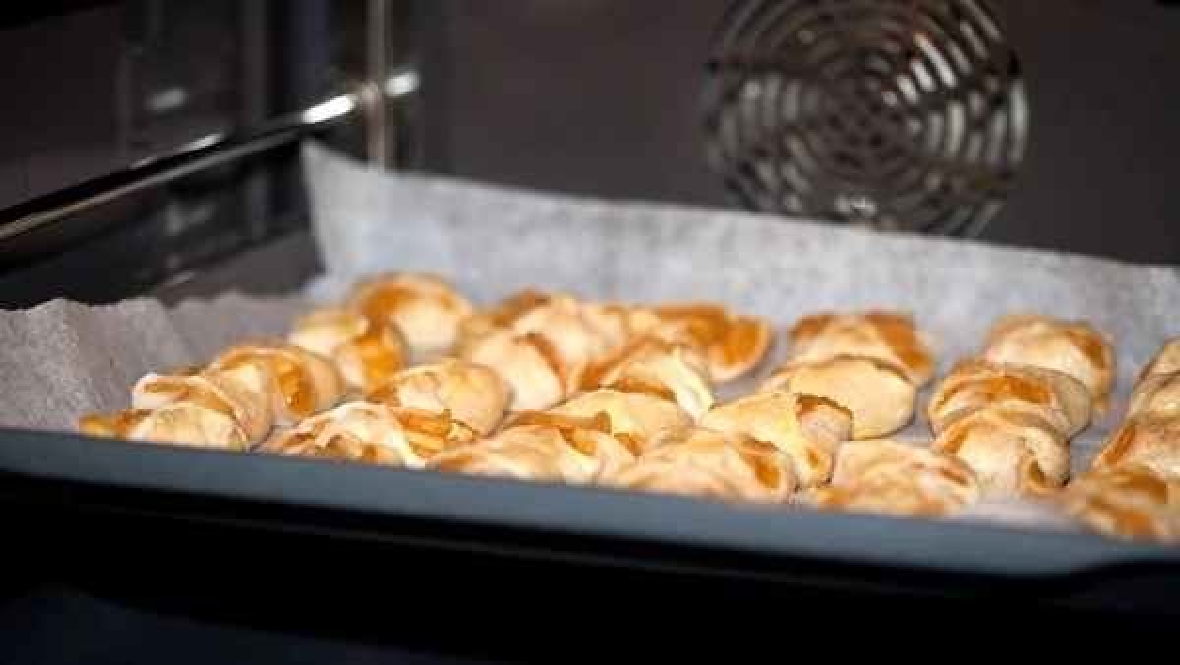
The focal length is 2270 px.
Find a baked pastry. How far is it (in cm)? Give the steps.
Location: (376, 433)
Edge pixels: (270, 443), (478, 433)
Span in the image = √((478 − 270)² + (443 − 433)²) = 208 px
True span ≈ 6.5 cm
Distance from the camera = focal length × true span ÷ span in the image = 2270 × 6.5 ÷ 208 = 70.9 cm
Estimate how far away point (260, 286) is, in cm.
88.0
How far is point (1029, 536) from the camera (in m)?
0.571
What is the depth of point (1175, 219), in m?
0.800
